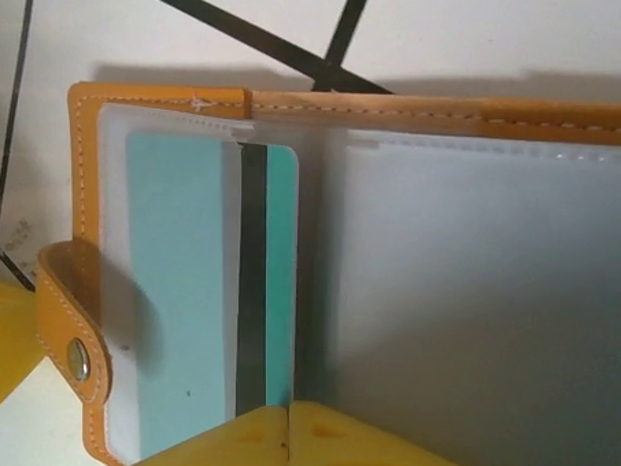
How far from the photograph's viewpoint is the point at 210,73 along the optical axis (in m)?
0.11

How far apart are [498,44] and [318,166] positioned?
0.03 m

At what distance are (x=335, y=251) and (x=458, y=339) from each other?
0.02 meters

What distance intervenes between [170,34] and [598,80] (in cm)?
8.4

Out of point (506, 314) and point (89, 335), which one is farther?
point (89, 335)

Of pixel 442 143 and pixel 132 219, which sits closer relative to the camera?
pixel 442 143

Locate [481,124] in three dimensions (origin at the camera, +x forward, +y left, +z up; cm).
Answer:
(8.0, -2.5, 1.6)

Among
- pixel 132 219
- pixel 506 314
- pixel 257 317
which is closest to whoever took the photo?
pixel 506 314

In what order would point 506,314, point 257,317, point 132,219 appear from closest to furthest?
point 506,314 → point 257,317 → point 132,219

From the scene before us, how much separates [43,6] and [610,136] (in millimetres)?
140

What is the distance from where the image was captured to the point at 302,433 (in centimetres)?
7.8

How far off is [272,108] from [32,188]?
9.5 centimetres

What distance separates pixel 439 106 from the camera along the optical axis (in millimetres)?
83

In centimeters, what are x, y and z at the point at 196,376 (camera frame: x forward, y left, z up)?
(10.9, 2.3, -2.9)

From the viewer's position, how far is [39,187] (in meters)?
0.15

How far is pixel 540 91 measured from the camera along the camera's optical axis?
78mm

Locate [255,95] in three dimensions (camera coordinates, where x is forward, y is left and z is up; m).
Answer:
(0.104, 0.011, 0.026)

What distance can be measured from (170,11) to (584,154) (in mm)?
88

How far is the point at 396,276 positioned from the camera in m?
0.08

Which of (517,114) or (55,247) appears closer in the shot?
(517,114)

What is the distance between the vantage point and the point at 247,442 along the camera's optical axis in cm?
7.6

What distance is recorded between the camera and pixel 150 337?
0.387 ft

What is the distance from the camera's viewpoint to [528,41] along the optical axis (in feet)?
0.25
